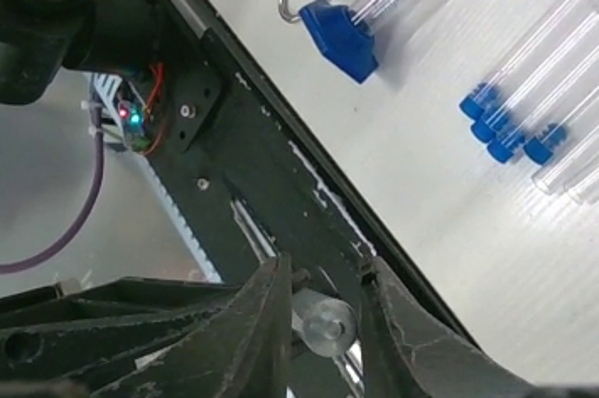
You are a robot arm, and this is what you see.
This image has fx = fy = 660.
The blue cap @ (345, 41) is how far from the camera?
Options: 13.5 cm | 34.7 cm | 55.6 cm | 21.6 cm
34.7 cm
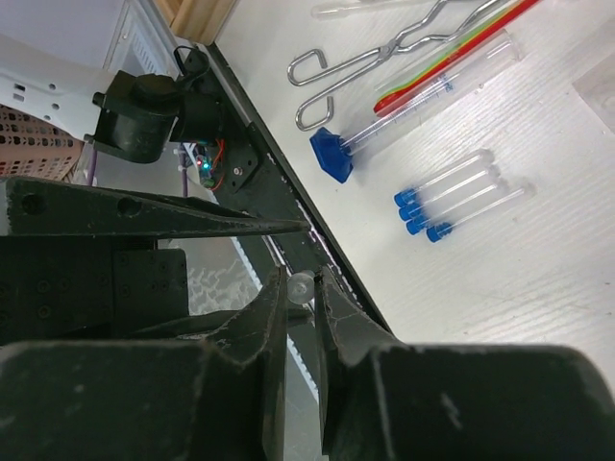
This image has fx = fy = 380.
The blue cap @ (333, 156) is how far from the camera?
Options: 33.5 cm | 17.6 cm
33.5 cm
